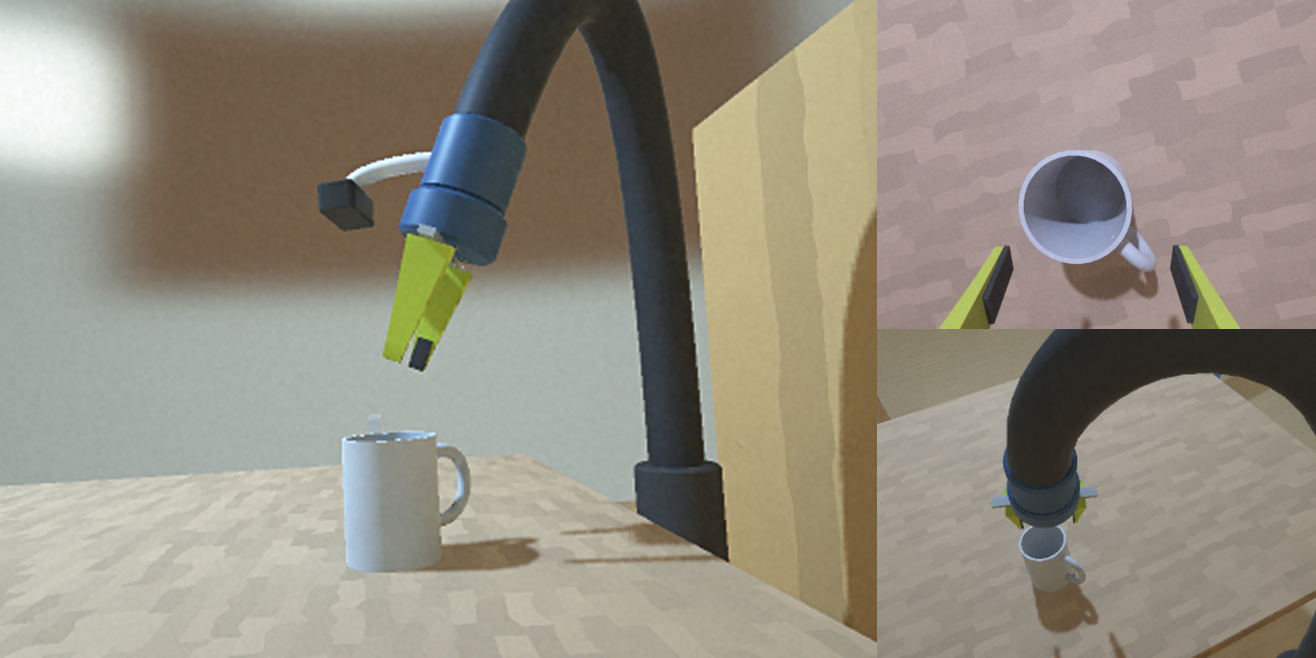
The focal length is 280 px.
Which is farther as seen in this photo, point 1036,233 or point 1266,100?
point 1266,100

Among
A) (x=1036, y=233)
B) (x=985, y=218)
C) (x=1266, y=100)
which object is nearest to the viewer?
(x=1036, y=233)

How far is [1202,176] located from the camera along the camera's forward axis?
0.806 ft

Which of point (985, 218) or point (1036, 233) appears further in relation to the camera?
point (985, 218)

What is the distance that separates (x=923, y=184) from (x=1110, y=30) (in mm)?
223

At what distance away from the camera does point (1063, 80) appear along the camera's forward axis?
253mm

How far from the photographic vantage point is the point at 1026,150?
259mm

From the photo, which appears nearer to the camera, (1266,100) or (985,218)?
(1266,100)

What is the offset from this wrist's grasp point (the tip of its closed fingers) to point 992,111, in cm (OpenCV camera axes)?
(-9.3, -8.6, 14.3)

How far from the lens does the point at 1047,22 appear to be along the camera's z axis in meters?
0.251

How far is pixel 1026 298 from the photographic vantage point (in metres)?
0.266

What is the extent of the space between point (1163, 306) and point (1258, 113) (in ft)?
0.612

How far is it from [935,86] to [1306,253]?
35.9 cm

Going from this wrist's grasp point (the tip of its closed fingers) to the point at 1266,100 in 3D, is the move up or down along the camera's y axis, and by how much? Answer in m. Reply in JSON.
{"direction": "up", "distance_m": 0.092}

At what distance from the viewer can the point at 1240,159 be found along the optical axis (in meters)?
0.242

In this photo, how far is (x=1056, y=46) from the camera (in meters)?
0.252

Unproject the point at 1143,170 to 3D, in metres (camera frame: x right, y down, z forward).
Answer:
(0.042, 0.006, 0.250)

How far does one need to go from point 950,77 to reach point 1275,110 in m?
0.287

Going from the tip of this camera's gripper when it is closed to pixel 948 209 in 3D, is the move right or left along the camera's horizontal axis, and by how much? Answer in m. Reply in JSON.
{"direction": "left", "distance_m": 0.138}

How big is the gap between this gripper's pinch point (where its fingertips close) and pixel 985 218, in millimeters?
180

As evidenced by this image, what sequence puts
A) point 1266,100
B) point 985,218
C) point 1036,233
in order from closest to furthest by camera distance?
point 1036,233 < point 1266,100 < point 985,218

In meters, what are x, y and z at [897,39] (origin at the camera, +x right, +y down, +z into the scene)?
(-0.186, -0.116, 0.265)

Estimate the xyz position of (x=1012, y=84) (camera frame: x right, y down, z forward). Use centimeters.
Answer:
(-7.6, -7.2, 25.7)

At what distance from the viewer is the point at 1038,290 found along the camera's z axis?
0.264 m

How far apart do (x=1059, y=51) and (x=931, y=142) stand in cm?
14.7

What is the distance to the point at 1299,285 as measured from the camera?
24.3cm

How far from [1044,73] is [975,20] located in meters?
0.080
